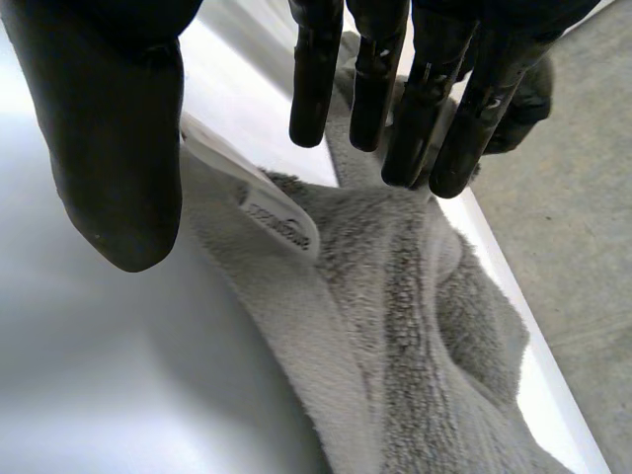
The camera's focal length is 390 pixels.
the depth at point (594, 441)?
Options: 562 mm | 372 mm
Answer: 562 mm
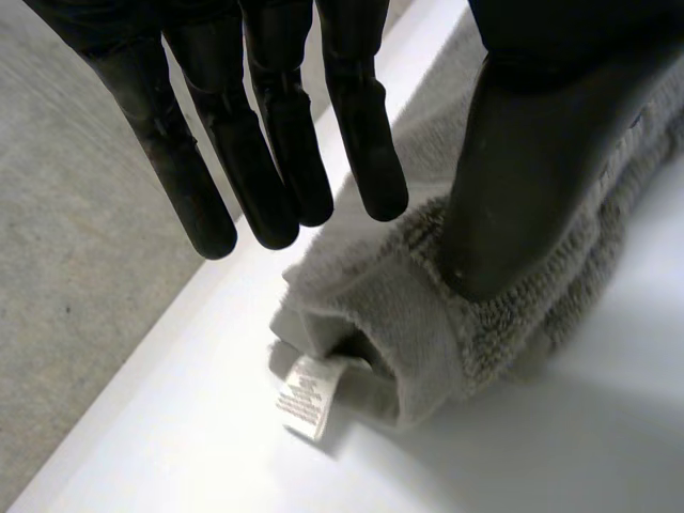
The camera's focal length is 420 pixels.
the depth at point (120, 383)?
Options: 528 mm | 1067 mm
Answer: 528 mm
